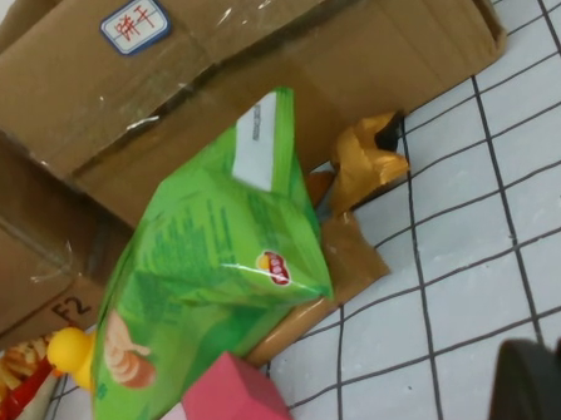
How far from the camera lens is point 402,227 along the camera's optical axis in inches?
16.65

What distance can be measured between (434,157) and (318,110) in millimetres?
79

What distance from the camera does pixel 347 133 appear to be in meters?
0.449

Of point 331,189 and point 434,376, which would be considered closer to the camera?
point 434,376

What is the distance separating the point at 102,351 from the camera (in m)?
0.389

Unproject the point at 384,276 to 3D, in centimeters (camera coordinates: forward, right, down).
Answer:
(40.6, 5.5, 3.5)

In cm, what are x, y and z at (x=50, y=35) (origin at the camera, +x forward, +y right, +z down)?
(41.0, -12.5, -9.5)

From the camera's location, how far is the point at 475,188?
40.7 cm

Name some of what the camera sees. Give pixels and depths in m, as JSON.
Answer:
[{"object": "pink block", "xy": [225, 415], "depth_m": 0.363}]

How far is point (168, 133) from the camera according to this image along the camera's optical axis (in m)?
0.469

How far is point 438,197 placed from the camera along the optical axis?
420 millimetres

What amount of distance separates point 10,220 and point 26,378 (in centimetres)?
12.0

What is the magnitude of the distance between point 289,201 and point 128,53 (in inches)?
5.23

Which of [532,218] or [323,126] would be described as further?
[323,126]

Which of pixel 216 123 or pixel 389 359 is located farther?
pixel 216 123

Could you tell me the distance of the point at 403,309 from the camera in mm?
385

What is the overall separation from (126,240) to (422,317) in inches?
11.05

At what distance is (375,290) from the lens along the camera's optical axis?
404 millimetres
